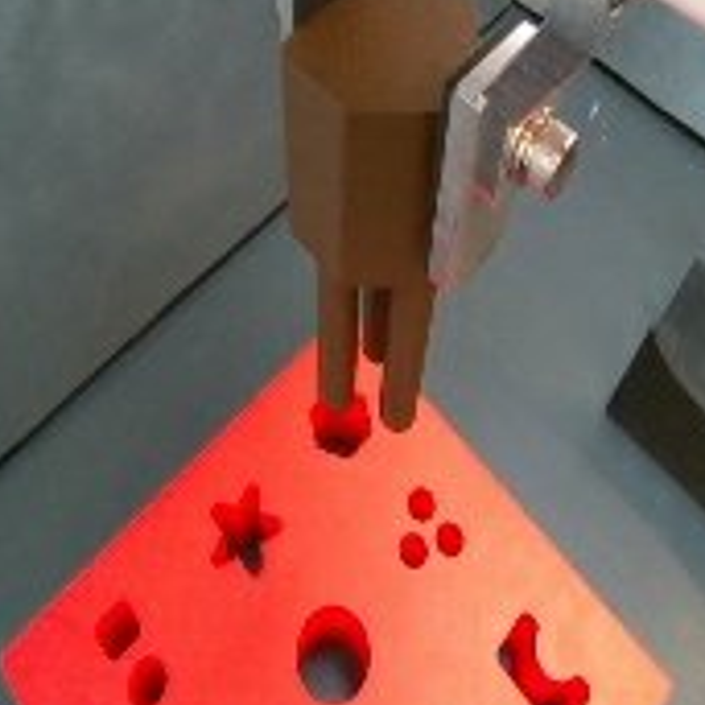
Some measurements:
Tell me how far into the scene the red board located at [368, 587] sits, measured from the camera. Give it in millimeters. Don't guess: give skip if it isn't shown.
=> ~325 mm.
